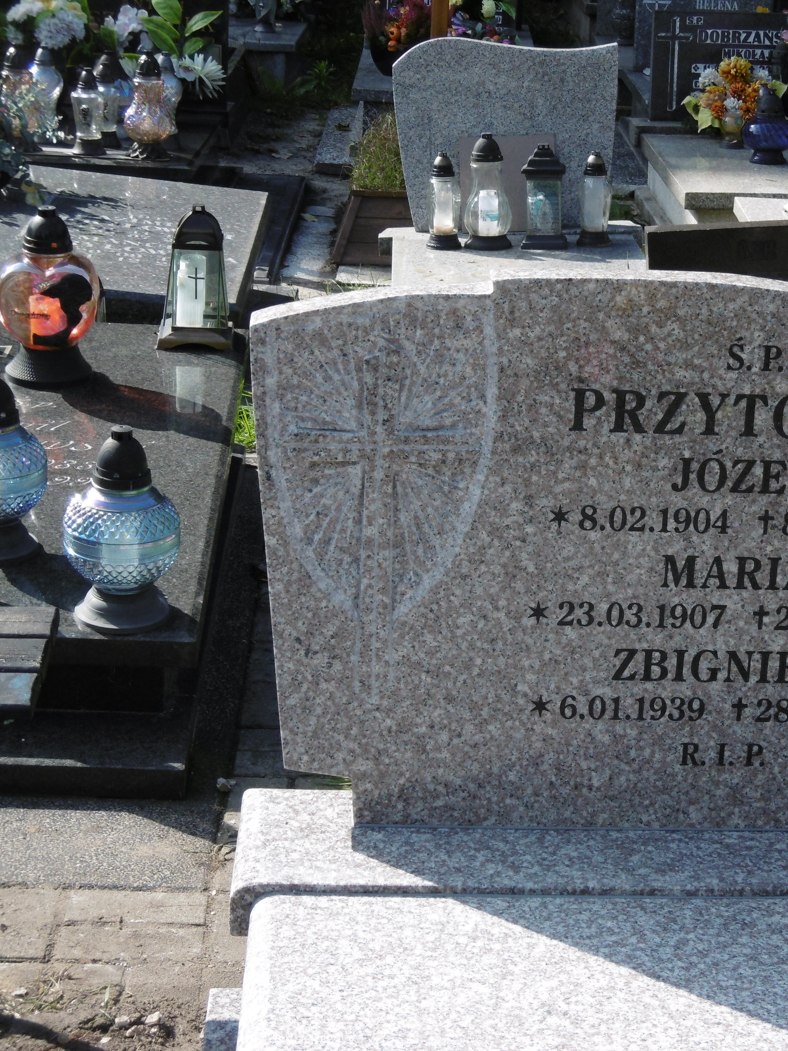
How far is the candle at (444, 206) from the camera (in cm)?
596.3
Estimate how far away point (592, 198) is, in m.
5.92
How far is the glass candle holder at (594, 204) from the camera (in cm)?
596.3
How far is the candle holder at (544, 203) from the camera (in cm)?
605.0
